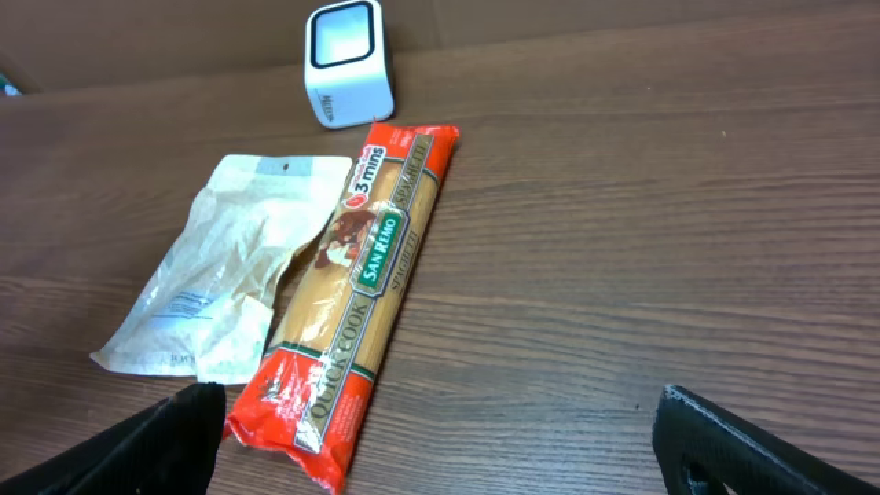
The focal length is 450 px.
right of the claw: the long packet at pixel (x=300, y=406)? no
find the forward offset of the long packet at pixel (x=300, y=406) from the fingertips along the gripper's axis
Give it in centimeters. Around 12.8 cm to go.
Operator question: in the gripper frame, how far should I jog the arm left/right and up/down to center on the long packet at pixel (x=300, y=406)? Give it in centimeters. It's 8.2 cm left and 12.5 cm down.
